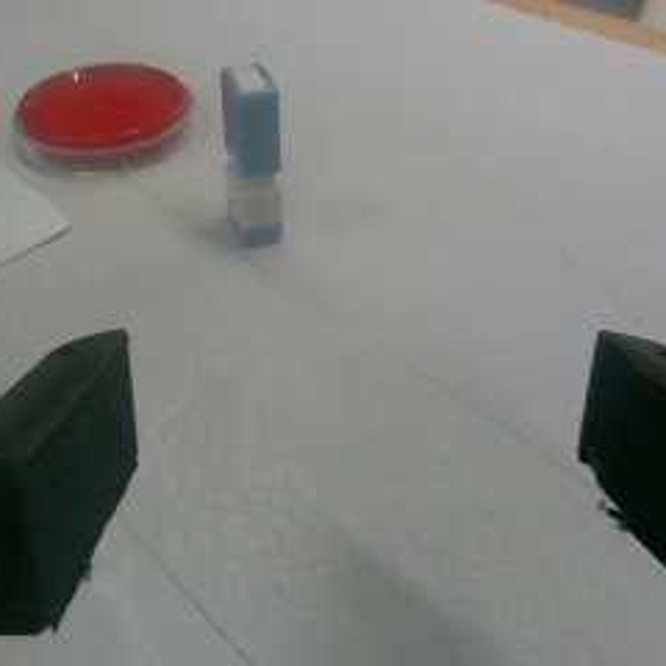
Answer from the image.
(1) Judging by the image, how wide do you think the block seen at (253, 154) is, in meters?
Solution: Around 0.017 m
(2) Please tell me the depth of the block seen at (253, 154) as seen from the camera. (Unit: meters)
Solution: Around 0.199 m
